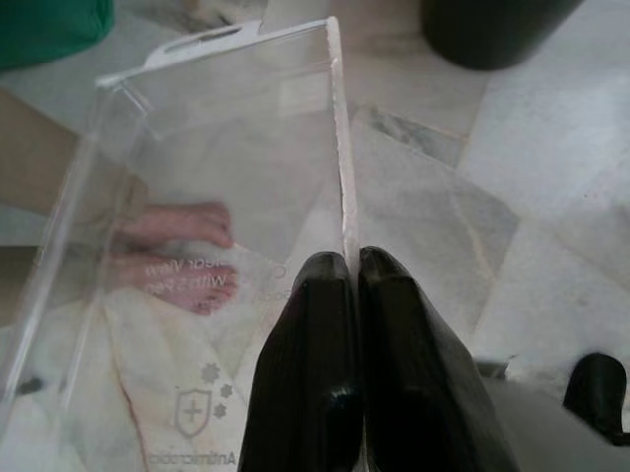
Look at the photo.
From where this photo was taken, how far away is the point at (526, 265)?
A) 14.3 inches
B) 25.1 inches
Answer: B
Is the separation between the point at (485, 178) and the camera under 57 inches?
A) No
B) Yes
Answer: B
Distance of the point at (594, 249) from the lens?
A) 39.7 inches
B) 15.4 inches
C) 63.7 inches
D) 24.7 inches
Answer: D
